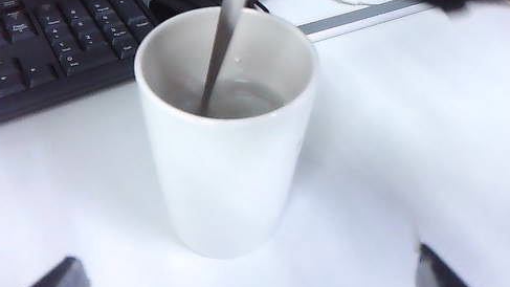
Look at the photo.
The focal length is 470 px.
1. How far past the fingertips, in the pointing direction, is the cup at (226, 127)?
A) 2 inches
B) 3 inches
B
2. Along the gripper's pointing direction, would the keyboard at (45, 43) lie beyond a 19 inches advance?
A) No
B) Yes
A
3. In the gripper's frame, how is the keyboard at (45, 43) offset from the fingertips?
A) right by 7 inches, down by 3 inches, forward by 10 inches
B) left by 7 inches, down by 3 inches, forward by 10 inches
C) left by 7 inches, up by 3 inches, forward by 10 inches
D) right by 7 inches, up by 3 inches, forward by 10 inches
B
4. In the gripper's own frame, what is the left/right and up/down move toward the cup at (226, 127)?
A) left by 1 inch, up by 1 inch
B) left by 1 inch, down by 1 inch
B
